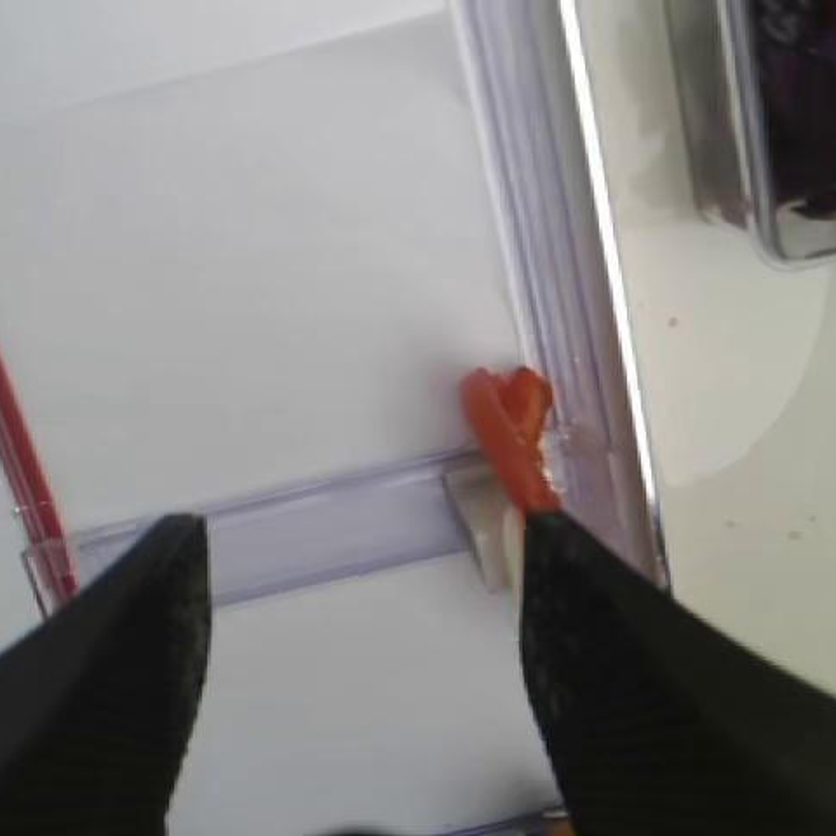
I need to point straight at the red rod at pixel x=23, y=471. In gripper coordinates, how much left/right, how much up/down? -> Move 10.4 cm to the left and 5.3 cm down.
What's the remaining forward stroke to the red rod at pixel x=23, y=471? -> About 13.4 cm along the axis.
